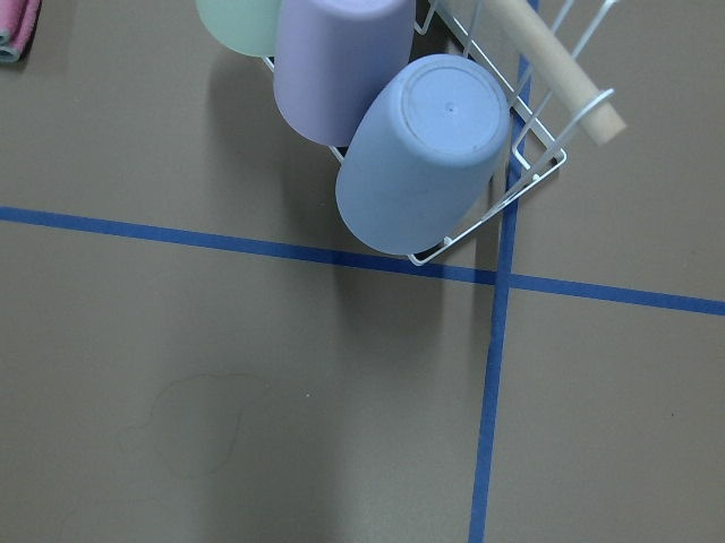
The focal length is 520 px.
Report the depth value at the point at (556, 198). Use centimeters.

The point at (556, 198) sits about 38.0 cm away.

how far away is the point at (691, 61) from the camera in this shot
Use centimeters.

The point at (691, 61) sits about 39.3 cm away.

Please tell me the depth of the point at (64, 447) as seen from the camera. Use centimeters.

35.5 cm.

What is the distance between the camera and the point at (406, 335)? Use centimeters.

I'd say 36.8 cm.

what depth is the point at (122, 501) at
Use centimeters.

I'd say 35.1 cm.

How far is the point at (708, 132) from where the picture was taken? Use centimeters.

Approximately 38.6 cm.

